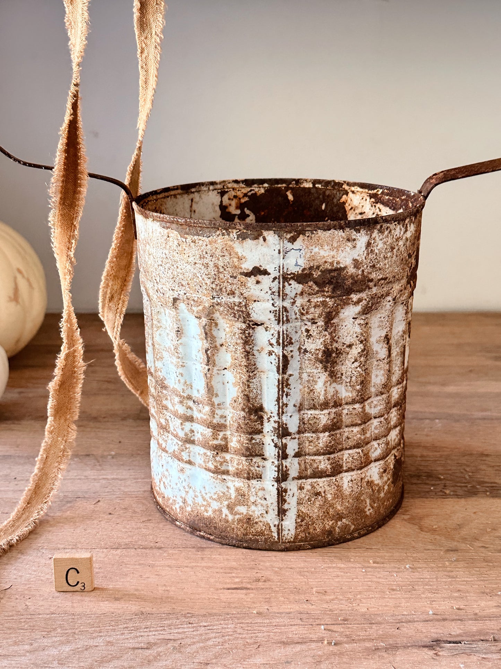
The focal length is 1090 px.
the vintage tin can at column 278, row 355 real-world length	0.19 metres.
the vintage tin can at column 278, row 355 width (real)	0.14 metres.
the wooden scrabble tile at column 73, row 572–the vintage tin can at column 278, row 355 distance	0.15 metres.
